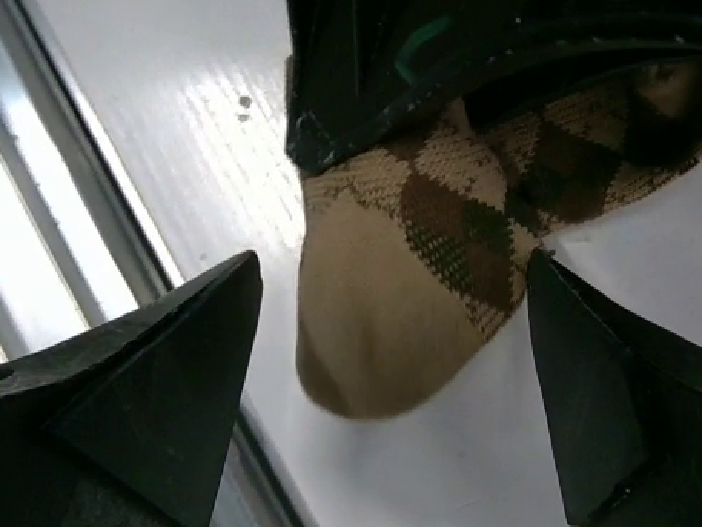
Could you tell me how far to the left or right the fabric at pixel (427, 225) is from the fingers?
Right: 0.009 m
